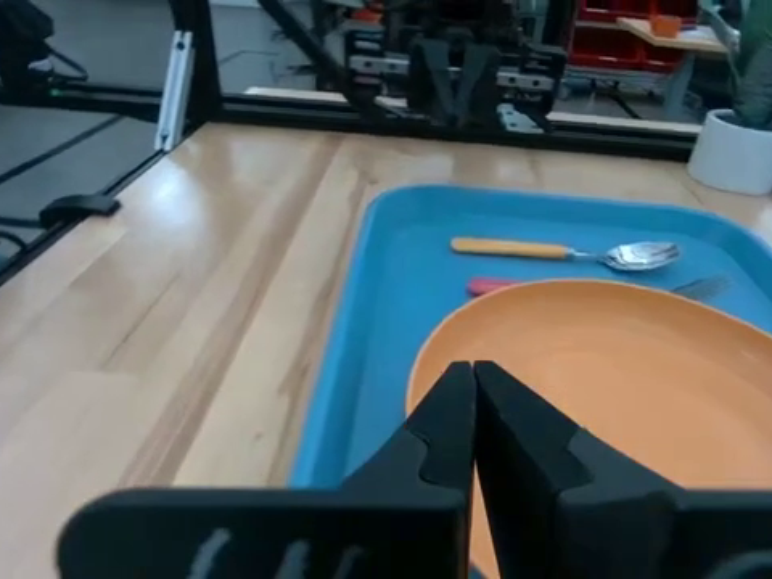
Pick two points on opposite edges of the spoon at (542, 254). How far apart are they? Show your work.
Actual size ≈ 17.3 cm
Edge pixels: (465, 253), (679, 257)
Size in pixels = √((679 - 465)² + (257 - 253)²) = 214 px
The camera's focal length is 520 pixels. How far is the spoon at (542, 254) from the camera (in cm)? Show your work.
Depth = focal length · actual size / size in pixels = 520 · 17.3 / 214 = 42.0 cm
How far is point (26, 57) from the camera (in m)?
0.628
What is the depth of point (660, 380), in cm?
31.7
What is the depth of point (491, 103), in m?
0.438
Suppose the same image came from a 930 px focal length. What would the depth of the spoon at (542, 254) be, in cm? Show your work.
Depth = focal length · actual size / size in pixels = 930 · 17.3 / 214 = 75.2 cm
